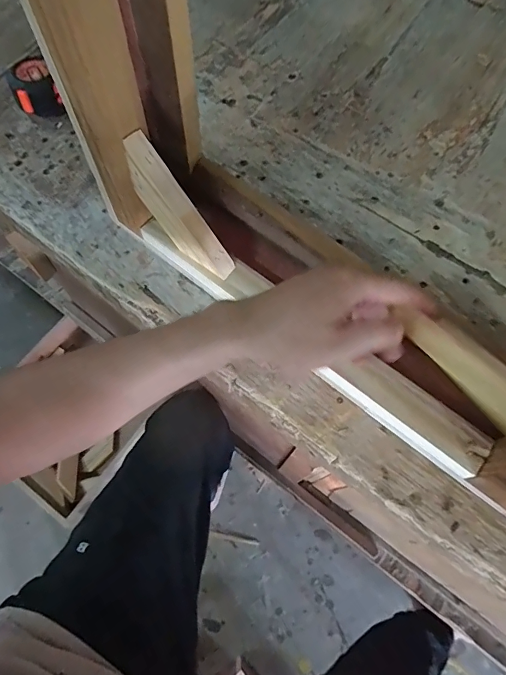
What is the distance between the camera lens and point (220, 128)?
0.542 meters

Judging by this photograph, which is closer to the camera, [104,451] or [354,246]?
[354,246]

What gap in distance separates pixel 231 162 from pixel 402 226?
216 millimetres

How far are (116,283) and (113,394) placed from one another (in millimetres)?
181

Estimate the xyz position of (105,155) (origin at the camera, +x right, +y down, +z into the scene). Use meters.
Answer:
(-0.127, -0.155, 0.360)

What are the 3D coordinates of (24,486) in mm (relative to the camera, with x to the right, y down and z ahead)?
(-544, 355, 1005)

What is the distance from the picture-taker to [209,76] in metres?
0.579

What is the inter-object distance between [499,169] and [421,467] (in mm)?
372

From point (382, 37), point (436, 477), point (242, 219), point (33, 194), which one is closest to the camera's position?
point (436, 477)

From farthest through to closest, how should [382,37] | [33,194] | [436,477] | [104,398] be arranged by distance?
1. [382,37]
2. [33,194]
3. [436,477]
4. [104,398]

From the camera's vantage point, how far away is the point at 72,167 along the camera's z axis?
509 millimetres

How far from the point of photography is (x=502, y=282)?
47.1 cm

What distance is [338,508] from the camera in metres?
0.773

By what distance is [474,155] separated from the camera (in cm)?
53.4

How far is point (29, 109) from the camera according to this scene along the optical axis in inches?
20.66

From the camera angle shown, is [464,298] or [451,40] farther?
[451,40]

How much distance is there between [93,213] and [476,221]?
1.422 ft

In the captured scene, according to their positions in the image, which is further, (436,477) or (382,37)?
(382,37)

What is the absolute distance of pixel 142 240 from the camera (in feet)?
1.520

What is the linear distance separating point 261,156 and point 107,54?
0.269m

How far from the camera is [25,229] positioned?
1.552ft

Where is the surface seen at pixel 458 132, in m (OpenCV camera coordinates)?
(0.252, -0.253, 0.547)
